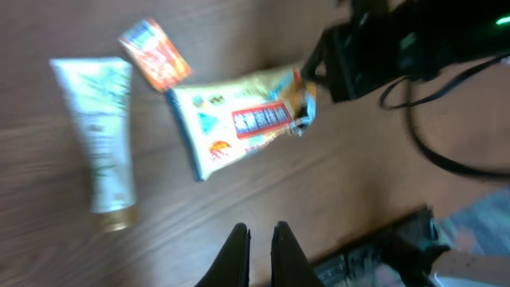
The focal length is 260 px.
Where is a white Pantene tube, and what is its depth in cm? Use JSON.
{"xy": [94, 79], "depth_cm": 31.1}
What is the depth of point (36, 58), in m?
0.305
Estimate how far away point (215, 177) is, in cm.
40.8
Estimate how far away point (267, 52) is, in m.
0.406
